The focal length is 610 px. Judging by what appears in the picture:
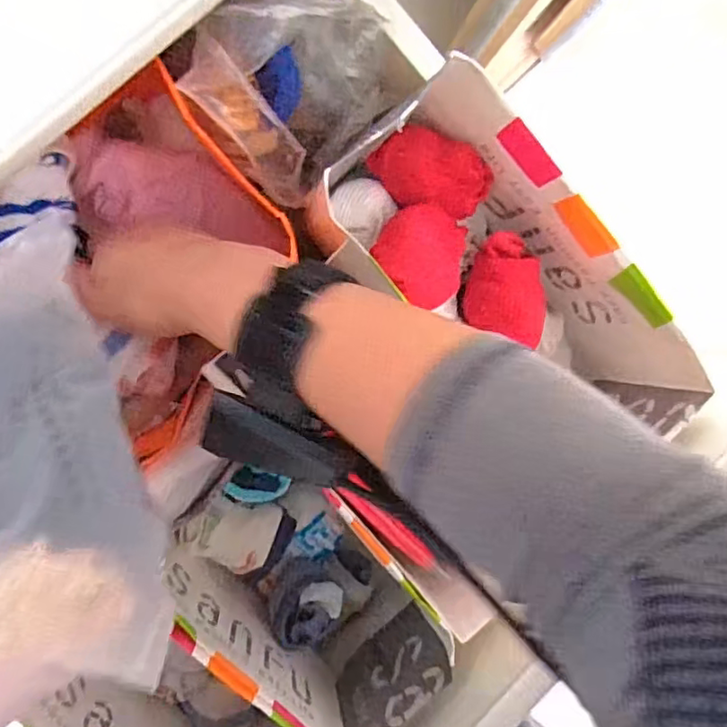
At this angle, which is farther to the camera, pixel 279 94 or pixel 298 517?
pixel 298 517

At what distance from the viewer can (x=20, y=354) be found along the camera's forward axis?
0.731 feet

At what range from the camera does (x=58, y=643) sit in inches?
7.43

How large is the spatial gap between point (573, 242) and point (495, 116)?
96mm

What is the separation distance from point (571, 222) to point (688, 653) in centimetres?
30.0

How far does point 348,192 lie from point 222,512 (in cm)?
23.3

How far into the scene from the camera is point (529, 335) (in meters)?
0.421

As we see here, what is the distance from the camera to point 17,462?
20.5 cm

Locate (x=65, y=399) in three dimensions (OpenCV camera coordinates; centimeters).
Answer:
(-11.0, 1.3, 22.7)

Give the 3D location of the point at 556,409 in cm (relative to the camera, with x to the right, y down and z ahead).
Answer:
(6.5, 1.6, 20.8)

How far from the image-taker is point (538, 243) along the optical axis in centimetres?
42.9

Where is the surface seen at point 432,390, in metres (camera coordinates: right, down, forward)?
(0.024, 0.010, 0.218)

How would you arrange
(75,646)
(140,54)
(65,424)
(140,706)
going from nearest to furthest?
(75,646), (65,424), (140,54), (140,706)

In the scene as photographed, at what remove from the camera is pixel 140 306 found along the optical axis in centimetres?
29.7

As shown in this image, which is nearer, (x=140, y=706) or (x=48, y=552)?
(x=48, y=552)

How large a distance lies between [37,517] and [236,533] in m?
0.218

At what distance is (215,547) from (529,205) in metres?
0.306

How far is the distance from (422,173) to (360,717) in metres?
0.351

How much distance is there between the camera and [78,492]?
0.207 m

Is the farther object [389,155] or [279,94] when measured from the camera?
[389,155]

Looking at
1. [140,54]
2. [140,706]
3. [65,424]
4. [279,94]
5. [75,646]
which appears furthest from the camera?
[140,706]

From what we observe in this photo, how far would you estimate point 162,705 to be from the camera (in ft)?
1.376

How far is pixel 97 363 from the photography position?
247 mm
